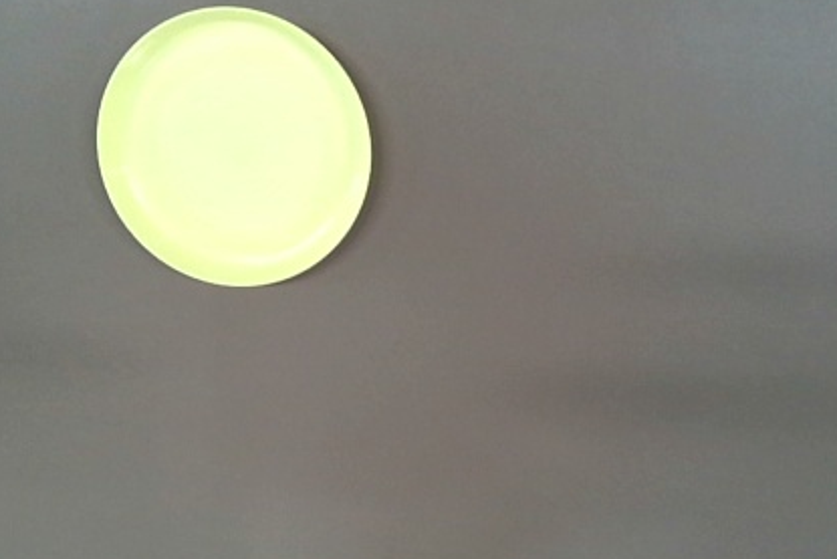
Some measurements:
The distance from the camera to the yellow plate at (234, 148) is 54.1 centimeters.
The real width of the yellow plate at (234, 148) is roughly 18.8 centimeters.
